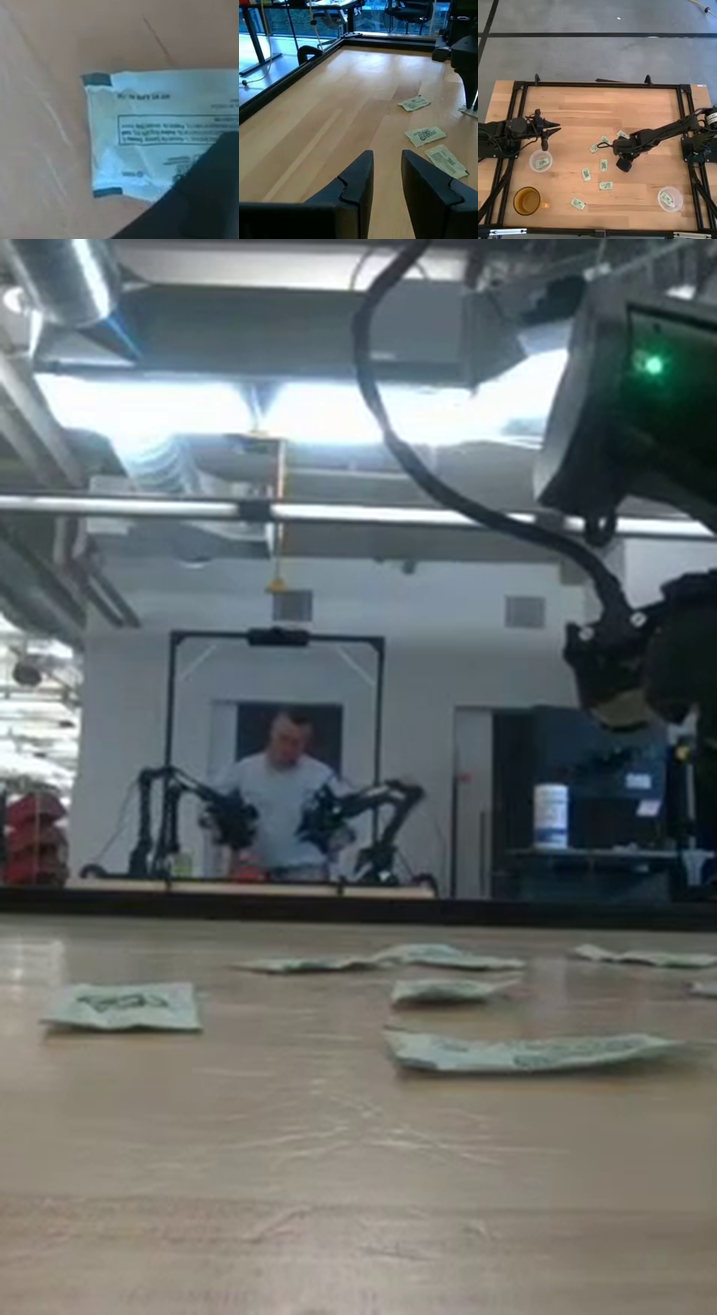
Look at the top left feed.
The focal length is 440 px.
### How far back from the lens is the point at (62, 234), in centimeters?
Roughly 12.6cm.

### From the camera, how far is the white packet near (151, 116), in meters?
Roughly 0.102m.

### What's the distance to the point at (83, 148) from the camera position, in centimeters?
Roughly 11.6cm.

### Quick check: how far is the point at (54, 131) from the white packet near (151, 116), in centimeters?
Roughly 2.8cm.

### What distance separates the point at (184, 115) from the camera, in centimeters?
Roughly 10.0cm.

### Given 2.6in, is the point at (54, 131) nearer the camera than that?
No.

